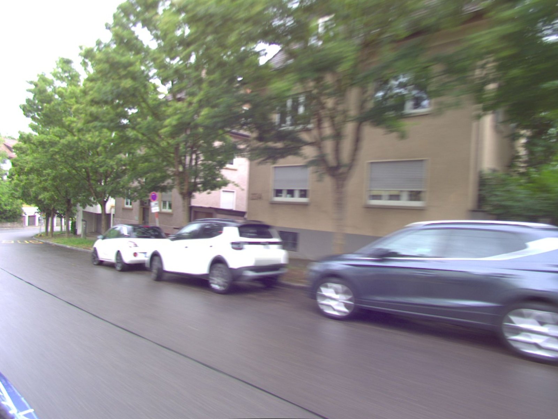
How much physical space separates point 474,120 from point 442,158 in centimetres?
131

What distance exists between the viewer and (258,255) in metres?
7.29

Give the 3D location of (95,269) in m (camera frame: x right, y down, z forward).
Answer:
(-5.94, 1.88, 11.19)

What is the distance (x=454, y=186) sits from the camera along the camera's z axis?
10402 millimetres

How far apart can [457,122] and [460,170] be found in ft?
4.68

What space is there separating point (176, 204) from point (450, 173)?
52.7 feet

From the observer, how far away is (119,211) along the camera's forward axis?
2798 cm

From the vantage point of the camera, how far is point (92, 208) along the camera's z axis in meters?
35.3

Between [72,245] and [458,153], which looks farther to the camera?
[72,245]

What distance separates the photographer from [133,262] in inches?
411

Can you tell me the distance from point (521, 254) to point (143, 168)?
53.0 ft

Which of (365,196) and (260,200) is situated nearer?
(365,196)

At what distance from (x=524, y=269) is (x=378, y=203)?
8188mm

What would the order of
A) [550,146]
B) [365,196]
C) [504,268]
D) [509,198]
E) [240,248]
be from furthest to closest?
[550,146]
[365,196]
[509,198]
[240,248]
[504,268]

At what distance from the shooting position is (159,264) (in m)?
8.72

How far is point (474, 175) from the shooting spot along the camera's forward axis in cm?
1012

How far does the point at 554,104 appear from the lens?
7229 millimetres

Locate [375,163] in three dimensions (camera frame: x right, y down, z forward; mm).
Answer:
(3358, -1532, 12119)

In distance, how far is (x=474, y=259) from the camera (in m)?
4.34

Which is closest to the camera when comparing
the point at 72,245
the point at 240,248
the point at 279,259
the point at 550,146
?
the point at 240,248

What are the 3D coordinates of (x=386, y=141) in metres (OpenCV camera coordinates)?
(3.65, -2.21, 11.81)

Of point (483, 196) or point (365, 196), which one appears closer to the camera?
point (483, 196)

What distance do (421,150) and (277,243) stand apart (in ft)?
20.0
